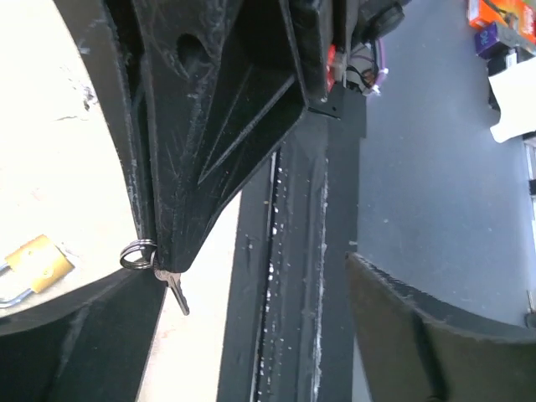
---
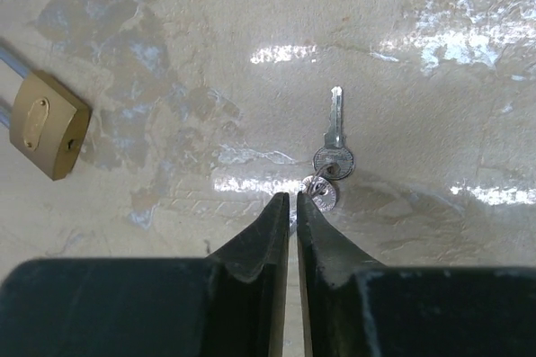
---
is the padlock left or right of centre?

left

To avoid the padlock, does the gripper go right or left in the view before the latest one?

right

